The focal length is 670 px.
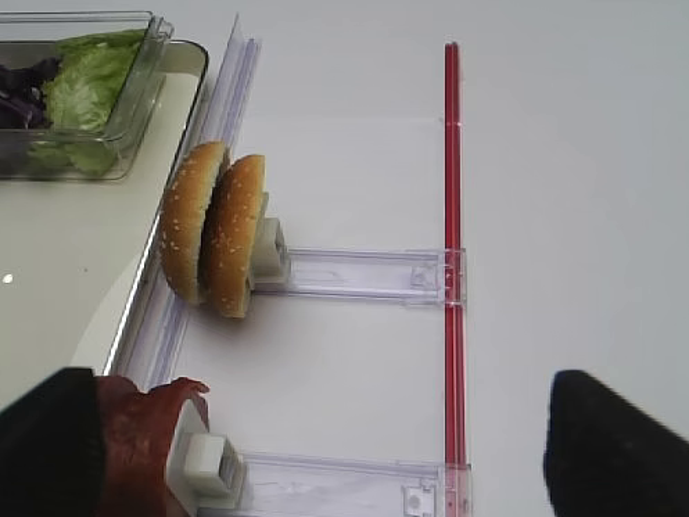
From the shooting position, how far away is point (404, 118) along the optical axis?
19.25 inches

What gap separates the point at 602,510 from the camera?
0.330 ft

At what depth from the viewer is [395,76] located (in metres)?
0.515

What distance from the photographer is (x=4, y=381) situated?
381 mm

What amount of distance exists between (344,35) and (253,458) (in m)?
0.348

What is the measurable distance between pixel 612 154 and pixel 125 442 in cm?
35.3

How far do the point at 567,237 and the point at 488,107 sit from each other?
0.124 m

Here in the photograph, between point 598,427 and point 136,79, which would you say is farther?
point 136,79

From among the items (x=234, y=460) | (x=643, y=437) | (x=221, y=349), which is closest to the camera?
(x=643, y=437)

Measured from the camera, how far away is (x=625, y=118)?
0.477 m

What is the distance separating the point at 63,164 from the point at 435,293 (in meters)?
0.265

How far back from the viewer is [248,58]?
53.6 centimetres

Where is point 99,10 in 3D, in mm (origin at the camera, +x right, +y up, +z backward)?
(-213, 216, -579)

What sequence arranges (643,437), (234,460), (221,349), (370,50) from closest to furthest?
(643,437)
(234,460)
(221,349)
(370,50)

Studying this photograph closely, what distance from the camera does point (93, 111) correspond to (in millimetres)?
455

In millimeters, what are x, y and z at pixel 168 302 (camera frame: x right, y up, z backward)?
(-105, -26, -402)

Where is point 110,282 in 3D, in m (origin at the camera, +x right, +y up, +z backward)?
(-0.145, -0.015, -0.416)

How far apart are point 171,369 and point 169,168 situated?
0.157 meters

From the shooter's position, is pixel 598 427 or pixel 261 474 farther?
pixel 261 474

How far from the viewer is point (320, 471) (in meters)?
0.345

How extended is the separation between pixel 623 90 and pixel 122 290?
37.4cm

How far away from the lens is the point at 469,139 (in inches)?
18.55
